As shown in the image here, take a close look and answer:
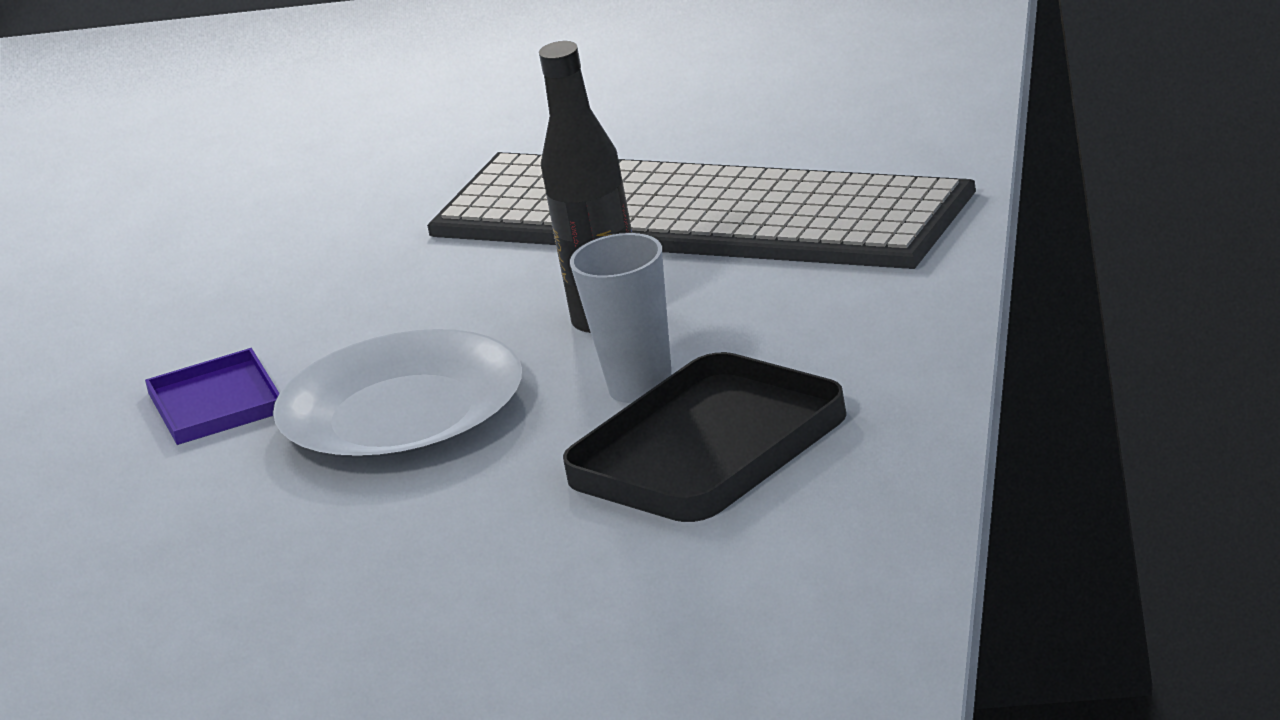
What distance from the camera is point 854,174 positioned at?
377.0 centimetres

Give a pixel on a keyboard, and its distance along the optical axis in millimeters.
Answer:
(729, 210), 3753 millimeters

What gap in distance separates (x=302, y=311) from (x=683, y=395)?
39.0 cm

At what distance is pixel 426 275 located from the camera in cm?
377.6

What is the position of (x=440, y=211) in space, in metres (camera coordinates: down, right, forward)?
(-0.122, -0.164, 3.843)

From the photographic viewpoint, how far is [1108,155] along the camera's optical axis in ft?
18.429

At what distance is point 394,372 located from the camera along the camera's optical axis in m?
3.623

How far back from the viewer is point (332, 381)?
142.31 inches

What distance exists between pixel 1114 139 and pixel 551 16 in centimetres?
160.2

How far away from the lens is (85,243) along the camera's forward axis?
12.910ft

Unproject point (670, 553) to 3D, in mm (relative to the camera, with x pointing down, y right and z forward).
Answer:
(138, 22, 3324)

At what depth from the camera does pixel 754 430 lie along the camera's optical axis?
345.4 centimetres

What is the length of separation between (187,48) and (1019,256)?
2.604 feet

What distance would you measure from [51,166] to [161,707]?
3.098 ft

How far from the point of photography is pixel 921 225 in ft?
12.044

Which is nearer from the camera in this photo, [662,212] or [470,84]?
[662,212]

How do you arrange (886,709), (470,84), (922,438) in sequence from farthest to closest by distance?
(470,84) > (922,438) > (886,709)

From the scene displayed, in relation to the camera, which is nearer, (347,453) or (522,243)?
(347,453)
